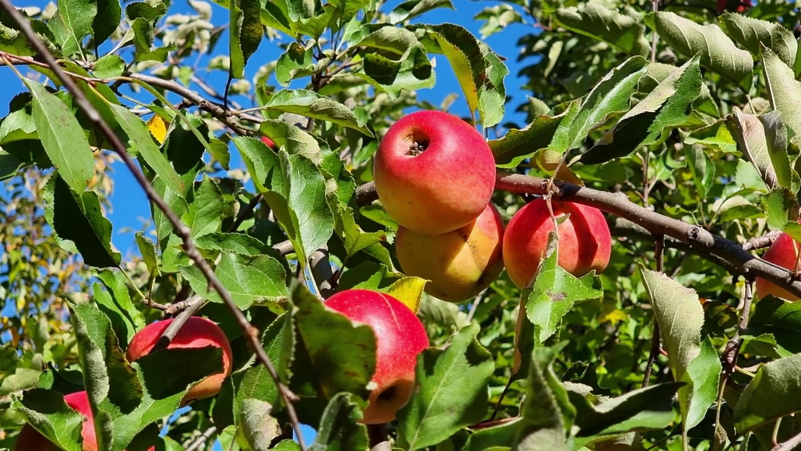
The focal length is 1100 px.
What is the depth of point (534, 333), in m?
0.613
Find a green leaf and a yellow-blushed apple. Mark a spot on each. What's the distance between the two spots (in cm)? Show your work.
Green leaf: at (685, 345), depth ≈ 61.0 cm
Yellow-blushed apple: at (388, 348), depth ≈ 59.7 cm
Gap across the image ≈ 16.5 cm
Depth gap = 61.0 − 59.7 = 1.3 cm
Total distance = √(gap across the image² + depth gap²) = √(16.5² + 1.3²) = 16.6 cm
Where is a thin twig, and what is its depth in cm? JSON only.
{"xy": [655, 333], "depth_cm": 73.2}
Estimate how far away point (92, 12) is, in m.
0.815
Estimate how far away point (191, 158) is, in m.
0.790
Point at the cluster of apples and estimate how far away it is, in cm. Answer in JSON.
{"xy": [465, 213], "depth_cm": 72.2}
